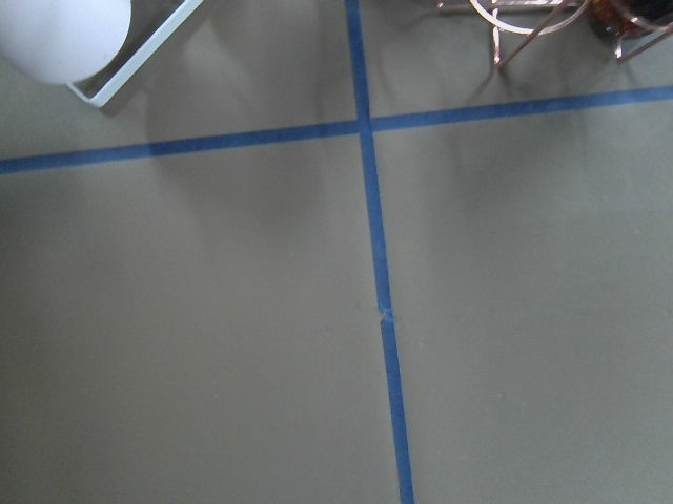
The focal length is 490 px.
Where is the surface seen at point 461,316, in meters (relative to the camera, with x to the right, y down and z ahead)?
(0.089, 0.044, 0.352)

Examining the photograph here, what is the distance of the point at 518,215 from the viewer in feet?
1.154

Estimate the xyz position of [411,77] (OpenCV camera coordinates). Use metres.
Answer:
(0.053, -0.126, 0.347)

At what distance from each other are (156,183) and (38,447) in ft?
0.673

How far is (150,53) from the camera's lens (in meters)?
0.339

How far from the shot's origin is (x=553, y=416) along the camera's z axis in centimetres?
35.6

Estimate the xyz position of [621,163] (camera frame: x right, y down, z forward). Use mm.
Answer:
(206, -66, 353)

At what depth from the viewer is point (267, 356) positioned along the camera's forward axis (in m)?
0.348

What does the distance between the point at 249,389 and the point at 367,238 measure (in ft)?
0.446

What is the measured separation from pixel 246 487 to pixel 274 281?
5.87 inches

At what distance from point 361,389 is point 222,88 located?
23.4 cm

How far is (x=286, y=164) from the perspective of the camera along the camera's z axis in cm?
34.6

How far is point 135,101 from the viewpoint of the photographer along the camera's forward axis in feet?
1.119

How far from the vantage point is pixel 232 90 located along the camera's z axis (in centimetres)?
34.3

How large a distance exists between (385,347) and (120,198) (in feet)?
0.702

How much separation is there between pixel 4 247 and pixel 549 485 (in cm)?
42.5

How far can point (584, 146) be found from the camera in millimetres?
352

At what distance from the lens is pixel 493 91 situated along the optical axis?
13.73 inches
